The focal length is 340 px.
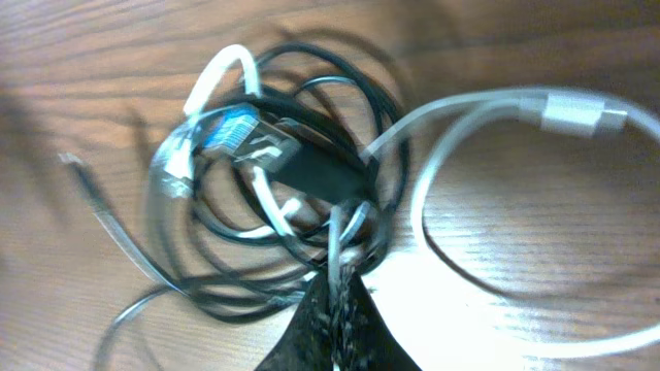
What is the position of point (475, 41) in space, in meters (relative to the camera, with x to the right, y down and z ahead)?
(0.059, -0.057, 0.132)

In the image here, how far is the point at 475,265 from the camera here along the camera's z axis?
0.142 m

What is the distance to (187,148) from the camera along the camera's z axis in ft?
0.632

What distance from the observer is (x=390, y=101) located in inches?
5.81

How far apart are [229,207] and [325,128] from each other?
0.073 metres

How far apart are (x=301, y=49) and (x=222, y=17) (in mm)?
51

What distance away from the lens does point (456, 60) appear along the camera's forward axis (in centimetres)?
13.6

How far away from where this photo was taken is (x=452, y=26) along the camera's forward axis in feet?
0.442

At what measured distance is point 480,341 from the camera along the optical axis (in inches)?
5.68

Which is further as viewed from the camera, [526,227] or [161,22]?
[161,22]

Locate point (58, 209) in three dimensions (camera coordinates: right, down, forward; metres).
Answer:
(-0.202, 0.020, 0.249)

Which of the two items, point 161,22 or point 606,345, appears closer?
point 606,345

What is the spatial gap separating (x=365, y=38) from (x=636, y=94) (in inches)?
4.02

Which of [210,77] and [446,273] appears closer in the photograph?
[446,273]

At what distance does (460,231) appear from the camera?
0.142m

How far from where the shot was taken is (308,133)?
149 millimetres

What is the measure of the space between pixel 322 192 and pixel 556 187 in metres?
0.093

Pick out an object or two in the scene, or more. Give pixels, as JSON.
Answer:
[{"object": "white cable", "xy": [567, 113]}]
